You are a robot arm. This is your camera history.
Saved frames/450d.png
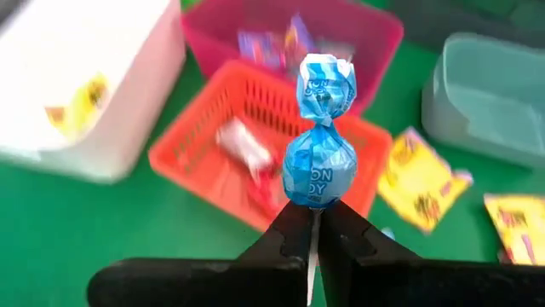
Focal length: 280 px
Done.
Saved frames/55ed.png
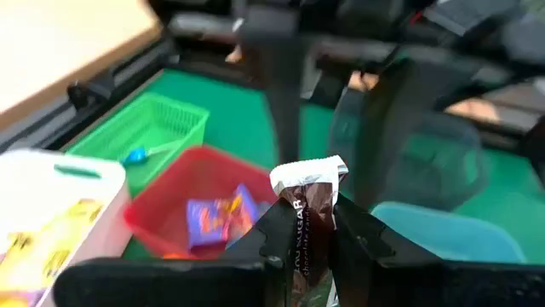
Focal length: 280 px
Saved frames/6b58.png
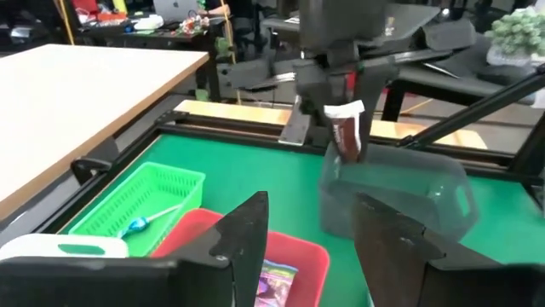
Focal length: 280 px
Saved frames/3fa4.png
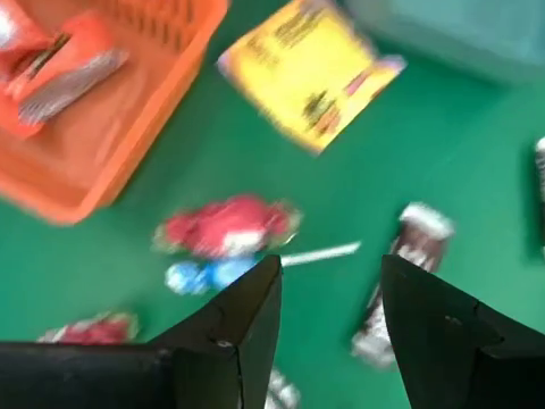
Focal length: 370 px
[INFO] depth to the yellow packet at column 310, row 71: 203 mm
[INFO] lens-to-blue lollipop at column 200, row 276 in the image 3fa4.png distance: 176 mm
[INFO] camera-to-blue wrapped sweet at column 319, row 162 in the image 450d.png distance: 80 mm
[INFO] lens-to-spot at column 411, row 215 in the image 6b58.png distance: 425 mm
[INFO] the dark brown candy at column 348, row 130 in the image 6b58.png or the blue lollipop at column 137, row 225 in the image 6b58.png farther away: the blue lollipop
